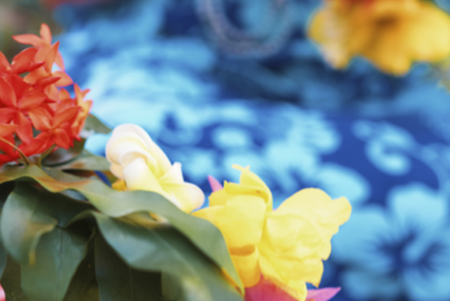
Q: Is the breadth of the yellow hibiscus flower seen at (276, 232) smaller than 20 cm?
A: Yep.
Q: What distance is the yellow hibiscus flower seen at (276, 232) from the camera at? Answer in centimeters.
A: 52.8 cm.
